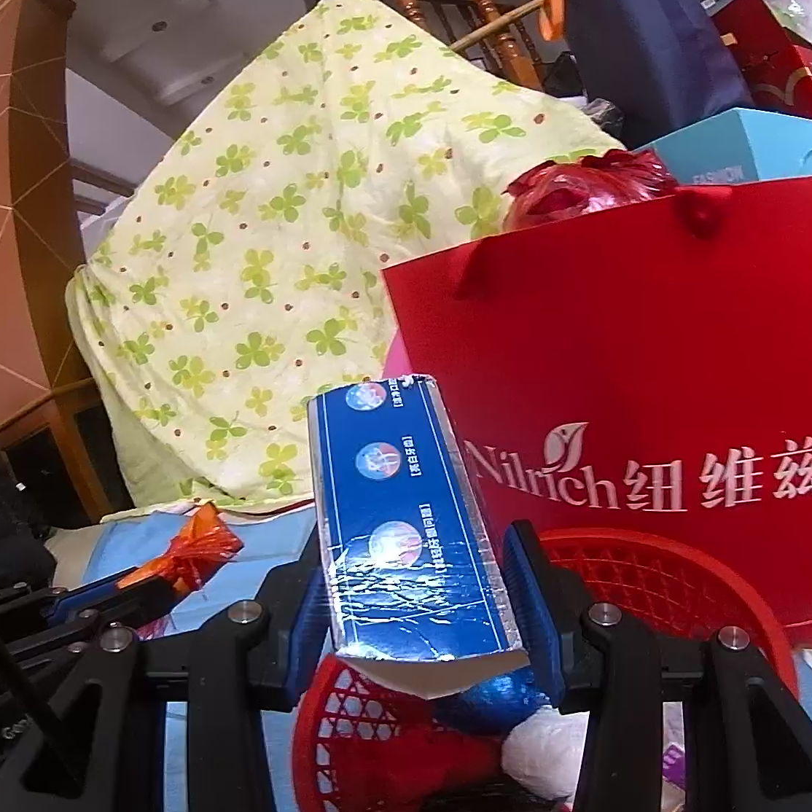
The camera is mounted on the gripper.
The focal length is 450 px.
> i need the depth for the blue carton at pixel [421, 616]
Around 8.9 centimetres.
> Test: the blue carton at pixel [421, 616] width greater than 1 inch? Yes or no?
Yes.
